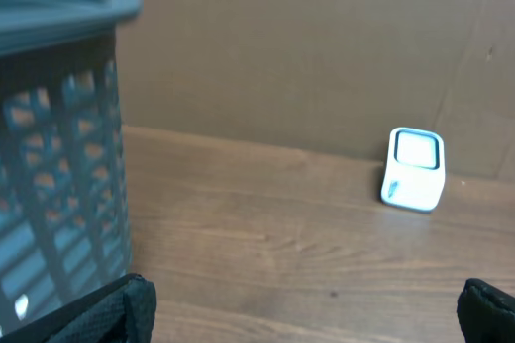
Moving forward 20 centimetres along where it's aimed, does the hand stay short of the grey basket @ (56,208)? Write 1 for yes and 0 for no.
0
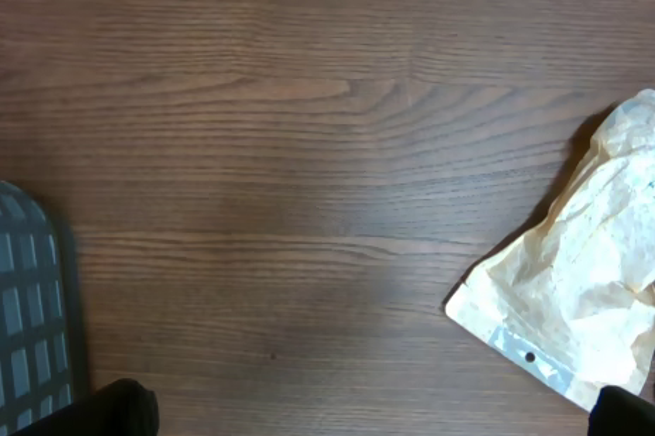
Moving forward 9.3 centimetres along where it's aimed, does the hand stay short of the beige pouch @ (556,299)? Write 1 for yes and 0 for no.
1
